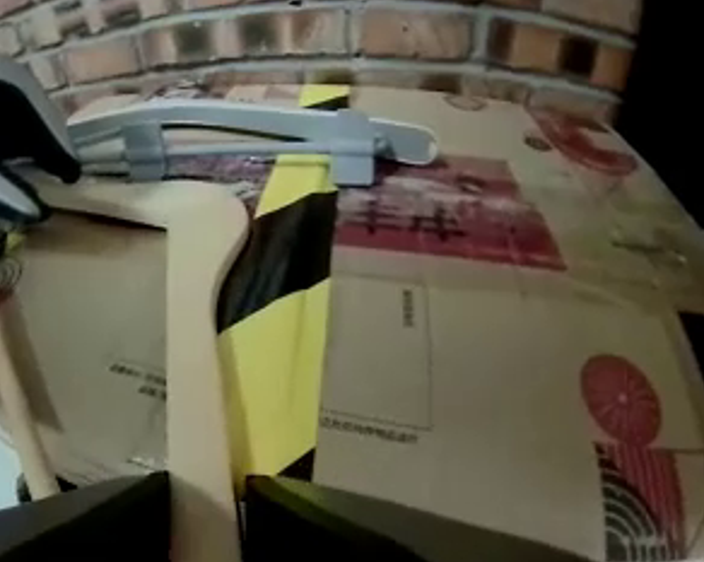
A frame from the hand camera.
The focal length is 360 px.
The camera's distance to the spot at column 184, row 1 is greater than its distance to the spot at column 360, row 121 by 57mm.
Between the spot at column 230, row 334 and the spot at column 396, row 116, the object deeper in the scene is the spot at column 396, row 116.
In the real scene, the spot at column 367, row 145 and the spot at column 396, row 116 are separated by 108mm, point to point.
